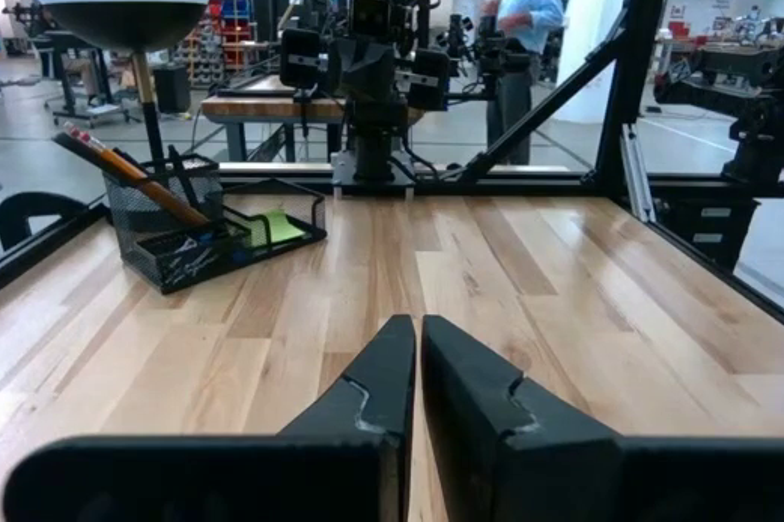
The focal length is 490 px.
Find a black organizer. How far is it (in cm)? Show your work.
Pixel: (246, 238)
Endpoints: (202, 159), (235, 270)
Size in the image = √((235 - 202)² + (270 - 159)²) = 116 px
Physical size ≈ 13.0 cm
Depth = focal length · physical size / size in the image = 490 · 13.0 / 116 = 54.9 cm
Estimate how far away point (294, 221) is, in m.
0.63
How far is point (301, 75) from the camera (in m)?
0.58
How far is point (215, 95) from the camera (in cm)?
180.4
